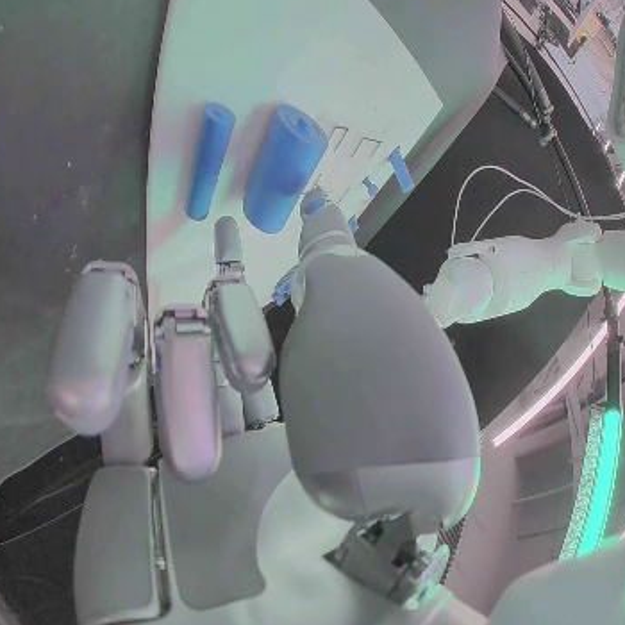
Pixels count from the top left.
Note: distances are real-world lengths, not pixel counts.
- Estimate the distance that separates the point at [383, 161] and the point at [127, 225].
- About 11.3 inches.
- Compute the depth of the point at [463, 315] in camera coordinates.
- About 14.2 inches.
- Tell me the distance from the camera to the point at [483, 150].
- About 22.4 inches.
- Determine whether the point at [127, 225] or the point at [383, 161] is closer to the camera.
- The point at [127, 225].
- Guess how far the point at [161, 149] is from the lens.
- About 3.2 inches.
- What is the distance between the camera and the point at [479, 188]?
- About 24.4 inches.
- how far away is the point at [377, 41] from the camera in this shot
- About 4.5 inches.
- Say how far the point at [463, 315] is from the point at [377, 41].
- About 13.8 inches.
